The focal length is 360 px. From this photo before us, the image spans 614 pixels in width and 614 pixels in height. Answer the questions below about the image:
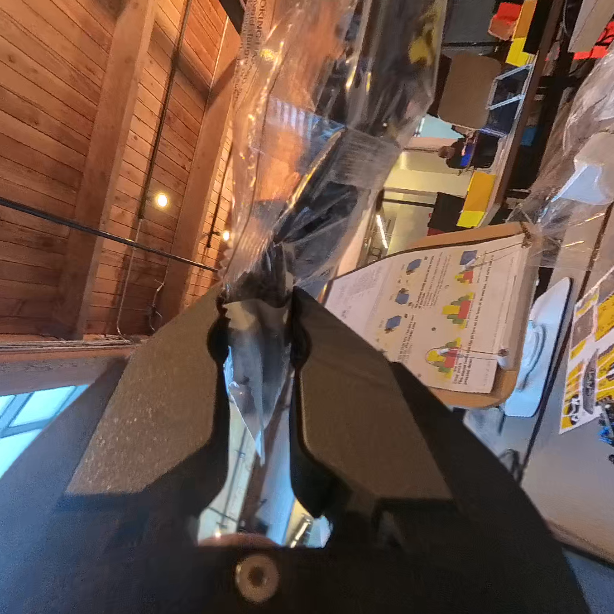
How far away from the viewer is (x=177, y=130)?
353.8 centimetres

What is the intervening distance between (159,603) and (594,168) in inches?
20.67

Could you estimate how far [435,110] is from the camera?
74.42 inches

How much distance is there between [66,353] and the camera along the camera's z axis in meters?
2.278

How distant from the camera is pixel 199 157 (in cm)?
385.0

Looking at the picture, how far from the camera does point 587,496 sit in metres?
0.381

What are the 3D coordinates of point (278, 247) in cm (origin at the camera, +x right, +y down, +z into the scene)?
(-0.9, -1.7, 10.7)

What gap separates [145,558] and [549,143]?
2.102m

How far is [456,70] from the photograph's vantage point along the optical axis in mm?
1907

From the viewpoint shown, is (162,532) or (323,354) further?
(323,354)

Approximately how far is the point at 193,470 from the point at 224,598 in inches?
0.94

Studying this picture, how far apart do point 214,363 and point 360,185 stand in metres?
0.067

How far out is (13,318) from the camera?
2373 millimetres

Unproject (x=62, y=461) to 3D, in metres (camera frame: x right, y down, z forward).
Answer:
(-0.047, 0.029, 0.063)

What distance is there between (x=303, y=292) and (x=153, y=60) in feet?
12.701

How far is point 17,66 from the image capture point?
2100mm

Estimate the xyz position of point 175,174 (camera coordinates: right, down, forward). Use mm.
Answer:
(-1388, -1351, 3653)

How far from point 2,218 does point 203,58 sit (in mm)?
2587

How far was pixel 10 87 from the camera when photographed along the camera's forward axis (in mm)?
2080
